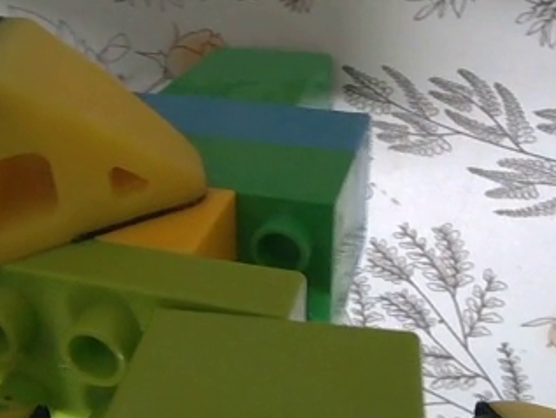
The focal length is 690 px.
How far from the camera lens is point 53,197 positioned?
0.092 meters

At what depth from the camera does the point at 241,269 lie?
0.289 ft

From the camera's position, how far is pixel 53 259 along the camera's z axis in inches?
3.55

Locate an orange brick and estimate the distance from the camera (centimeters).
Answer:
(185, 229), 9.8 centimeters

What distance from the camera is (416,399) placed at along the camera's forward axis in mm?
69

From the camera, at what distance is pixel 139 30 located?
189 millimetres

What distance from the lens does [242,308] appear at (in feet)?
0.269

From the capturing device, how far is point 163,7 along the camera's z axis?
0.184 m

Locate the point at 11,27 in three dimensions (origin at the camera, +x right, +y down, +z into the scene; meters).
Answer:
(-0.040, -0.027, 0.101)

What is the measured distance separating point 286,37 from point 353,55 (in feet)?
0.060

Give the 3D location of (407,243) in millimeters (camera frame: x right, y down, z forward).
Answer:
(36, 9, 194)

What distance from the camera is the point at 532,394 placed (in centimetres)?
20.4

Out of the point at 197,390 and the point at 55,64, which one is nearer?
the point at 197,390

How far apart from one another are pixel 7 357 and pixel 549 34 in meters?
0.136

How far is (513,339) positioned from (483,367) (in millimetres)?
13

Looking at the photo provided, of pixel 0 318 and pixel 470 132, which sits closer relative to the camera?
pixel 0 318

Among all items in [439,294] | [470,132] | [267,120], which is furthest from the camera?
[439,294]

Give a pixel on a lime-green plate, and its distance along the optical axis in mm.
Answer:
(41, 317), 91 mm
